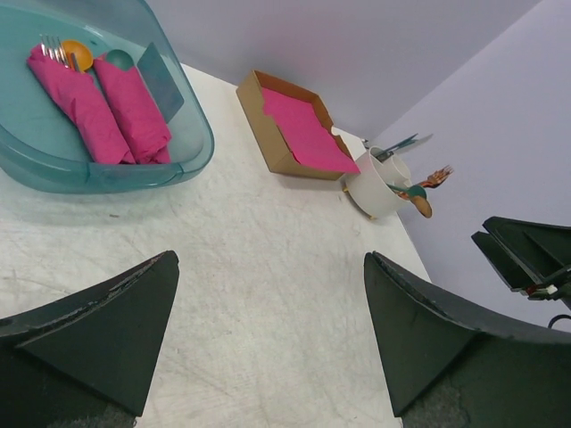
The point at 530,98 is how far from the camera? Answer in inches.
Approximately 31.0 inches

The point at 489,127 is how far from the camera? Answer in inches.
Approximately 33.2 inches

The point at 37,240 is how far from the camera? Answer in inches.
Approximately 13.4 inches

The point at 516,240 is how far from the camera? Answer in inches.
Approximately 14.0 inches

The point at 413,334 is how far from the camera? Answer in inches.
Approximately 3.7 inches

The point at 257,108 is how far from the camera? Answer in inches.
Approximately 26.4 inches

